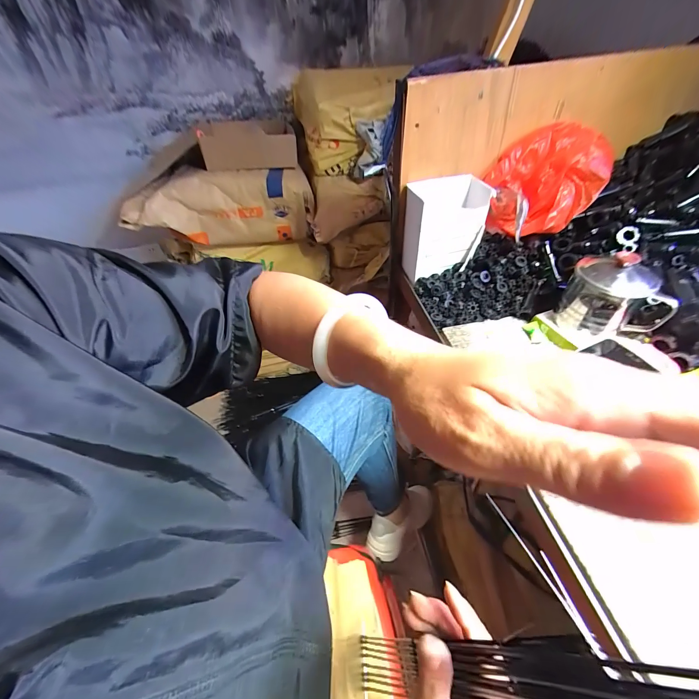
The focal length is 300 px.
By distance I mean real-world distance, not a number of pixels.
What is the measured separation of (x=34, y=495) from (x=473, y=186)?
61.5 centimetres

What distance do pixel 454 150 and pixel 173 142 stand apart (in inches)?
46.59

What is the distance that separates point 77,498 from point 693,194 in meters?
0.794

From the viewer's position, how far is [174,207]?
0.875m

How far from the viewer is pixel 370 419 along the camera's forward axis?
513 millimetres

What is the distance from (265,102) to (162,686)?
1481 mm

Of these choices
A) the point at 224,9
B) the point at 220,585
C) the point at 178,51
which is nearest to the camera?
the point at 220,585

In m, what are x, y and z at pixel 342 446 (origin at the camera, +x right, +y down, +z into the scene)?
(-0.011, 0.155, 0.481)

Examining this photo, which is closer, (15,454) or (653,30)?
(15,454)

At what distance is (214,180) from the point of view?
2.836ft

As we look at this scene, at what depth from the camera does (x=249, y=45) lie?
99.5 cm

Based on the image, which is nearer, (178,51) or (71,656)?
(71,656)

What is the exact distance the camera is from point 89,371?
0.172 meters

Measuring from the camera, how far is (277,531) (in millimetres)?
243

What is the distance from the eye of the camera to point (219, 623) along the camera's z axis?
183 millimetres

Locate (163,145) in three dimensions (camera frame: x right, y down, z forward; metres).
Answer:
(-0.726, -0.794, 1.165)

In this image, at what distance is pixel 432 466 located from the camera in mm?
954

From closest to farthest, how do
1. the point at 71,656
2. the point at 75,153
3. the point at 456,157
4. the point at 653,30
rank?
the point at 71,656 < the point at 456,157 < the point at 653,30 < the point at 75,153

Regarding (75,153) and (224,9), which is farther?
(75,153)

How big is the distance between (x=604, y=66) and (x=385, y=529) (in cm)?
93.4

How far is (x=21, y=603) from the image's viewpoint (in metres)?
0.129

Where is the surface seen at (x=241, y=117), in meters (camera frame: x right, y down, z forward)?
(-0.424, -0.917, 1.181)

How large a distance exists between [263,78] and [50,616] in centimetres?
150.2
